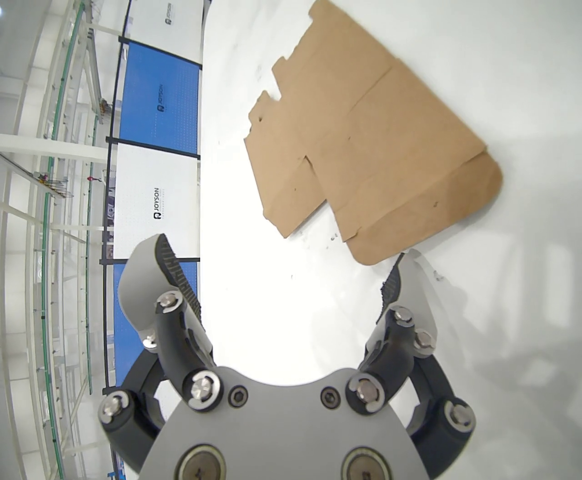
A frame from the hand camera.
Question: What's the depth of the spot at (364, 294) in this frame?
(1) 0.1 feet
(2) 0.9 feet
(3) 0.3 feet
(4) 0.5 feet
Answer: 4

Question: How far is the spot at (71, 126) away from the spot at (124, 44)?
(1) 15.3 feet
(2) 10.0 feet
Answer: 2

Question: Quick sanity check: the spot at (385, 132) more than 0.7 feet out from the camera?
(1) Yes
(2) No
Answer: 2

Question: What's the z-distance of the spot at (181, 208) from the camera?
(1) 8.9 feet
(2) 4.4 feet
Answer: 1

